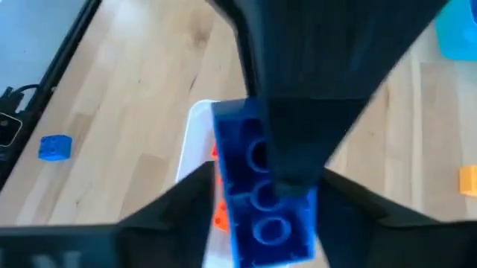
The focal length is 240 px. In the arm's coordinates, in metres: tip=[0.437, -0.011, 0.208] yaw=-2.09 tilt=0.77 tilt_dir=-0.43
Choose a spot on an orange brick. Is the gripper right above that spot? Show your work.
Orange brick: pixel (466, 185)
Where the gripper would land: (262, 175)
Offset right in the picture: about 0.245 m
Offset up in the picture: about 0.031 m (measured in the arm's xy plane; from this camera angle, the point appears below the landing spot)
Picture right, in the arm's axes = (cos(yaw), sin(yaw)) = (cos(-2.09), sin(-2.09)) = (-0.496, -0.868)
Picture up, in the arm's axes = (-sin(yaw), cos(yaw)) = (0.868, -0.496)
Move = offset right * picture right + offset up * picture up = 0.245 * (-0.496, -0.868) + 0.031 * (0.868, -0.496) = (-0.095, -0.228) m
New position = tip + move = (0.437, -0.011) + (-0.095, -0.228) = (0.342, -0.239) m
Length of the move = sqrt((-0.095)^2 + (-0.228)^2) = 0.247 m
Lined up (within 0.02 m)? 0.247 >= 0.02, so no
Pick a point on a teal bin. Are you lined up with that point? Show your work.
Teal bin: pixel (456, 24)
Where the gripper would land: (262, 175)
Offset right in the picture: about 0.272 m
Offset up in the picture: about 0.240 m
Picture right, in the arm's axes = (cos(yaw), sin(yaw)) = (cos(-2.09), sin(-2.09)) = (-0.496, -0.868)
Picture up, in the arm's axes = (-sin(yaw), cos(yaw)) = (0.868, -0.496)
Move = offset right * picture right + offset up * picture up = 0.272 * (-0.496, -0.868) + 0.240 * (0.868, -0.496) = (0.073, -0.355) m
New position = tip + move = (0.437, -0.011) + (0.073, -0.355) = (0.510, -0.366) m
Length of the move = sqrt(0.073^2 + (-0.355)^2) = 0.362 m
Lined up (within 0.02 m)? 0.362 >= 0.02, so no
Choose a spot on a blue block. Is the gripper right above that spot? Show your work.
Blue block: pixel (55, 144)
Where the gripper would land: (262, 175)
Offset right in the picture: about -0.291 m
Offset up in the picture: about 0.095 m
Picture right, in the arm's axes = (cos(yaw), sin(yaw)) = (cos(-2.09), sin(-2.09)) = (-0.496, -0.868)
Picture up, in the arm's axes = (-sin(yaw), cos(yaw)) = (0.868, -0.496)
Move = offset right * picture right + offset up * picture up = -0.291 * (-0.496, -0.868) + 0.095 * (0.868, -0.496) = (0.227, 0.205) m
New position = tip + move = (0.437, -0.011) + (0.227, 0.205) = (0.664, 0.194) m
Length of the move = sqrt(0.227^2 + 0.205^2) = 0.306 m
Lined up (within 0.02 m)? 0.306 >= 0.02, so no
